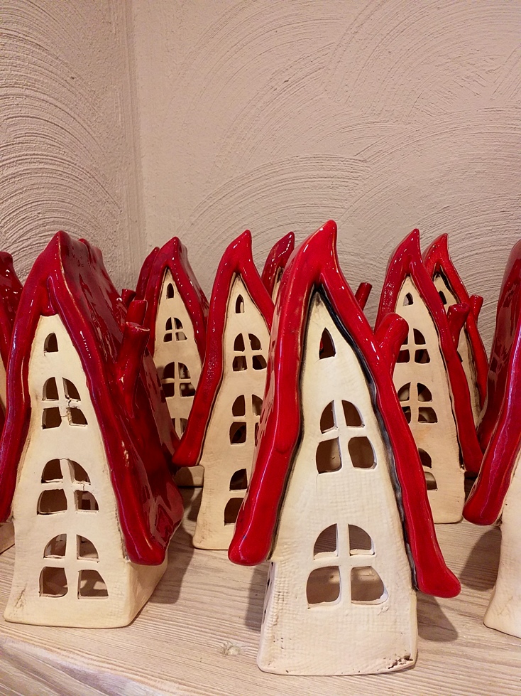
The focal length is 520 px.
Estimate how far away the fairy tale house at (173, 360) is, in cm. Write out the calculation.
Opposite edges: (152, 251), (202, 484)
Actual size ≈ 26.4 cm
Apparent size = √((202 - 152)² + (484 - 251)²) = 238 px
Distance = focal length · actual size / apparent size = 520 · 26.4 / 238 = 57.7 cm
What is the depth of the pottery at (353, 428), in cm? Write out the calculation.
Opposite edges: (308, 238), (401, 670)
Actual size ≈ 27.1 cm
Apparent size = √((401 - 308)² + (670 - 238)²) = 442 px
Distance = focal length · actual size / apparent size = 520 · 27.1 / 442 = 31.9 cm
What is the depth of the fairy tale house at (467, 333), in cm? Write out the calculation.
Opposite edges: (433, 241), (484, 404)
Actual size ≈ 19.7 cm
Apparent size = √((484 - 433)² + (404 - 241)²) = 171 px
Distance = focal length · actual size / apparent size = 520 · 19.7 / 171 = 59.9 cm
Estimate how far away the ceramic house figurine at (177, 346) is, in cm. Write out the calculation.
Opposite edges: (152, 251), (202, 484)
Actual size ≈ 26.5 cm
Apparent size = √((202 - 152)² + (484 - 251)²) = 238 px
Distance = focal length · actual size / apparent size = 520 · 26.5 / 238 = 57.9 cm
